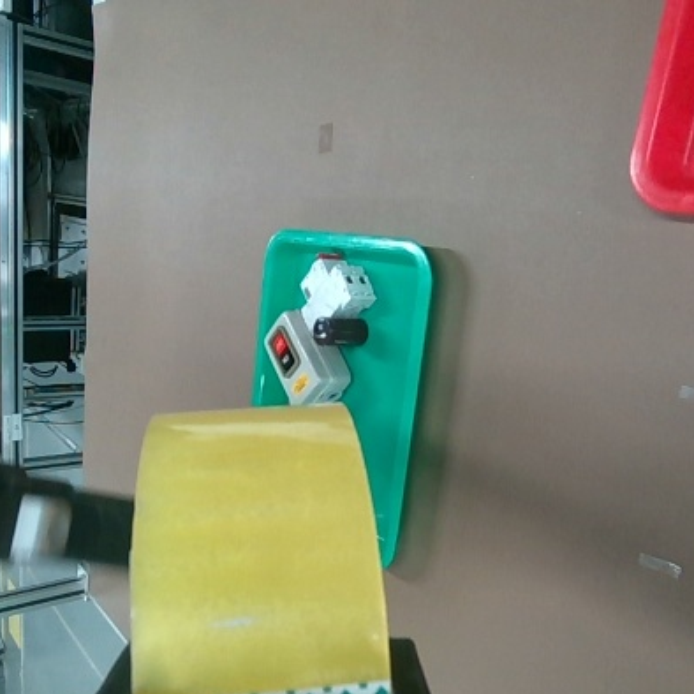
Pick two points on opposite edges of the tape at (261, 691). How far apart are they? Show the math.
True span ≈ 4.6 cm
Edge pixels: (132, 637), (385, 619)
Apparent span = sqrt((385 - 132)^2 + (637 - 619)^2) = 254 px
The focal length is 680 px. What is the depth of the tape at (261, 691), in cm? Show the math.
Depth = focal length * true span / apparent span = 680 * 4.6 / 254 = 12.3 cm
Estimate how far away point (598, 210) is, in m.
0.51
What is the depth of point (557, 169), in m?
0.53
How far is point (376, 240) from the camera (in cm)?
66.5
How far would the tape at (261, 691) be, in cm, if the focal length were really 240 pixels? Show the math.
Depth = focal length * true span / apparent span = 240 * 4.6 / 254 = 4.3 cm
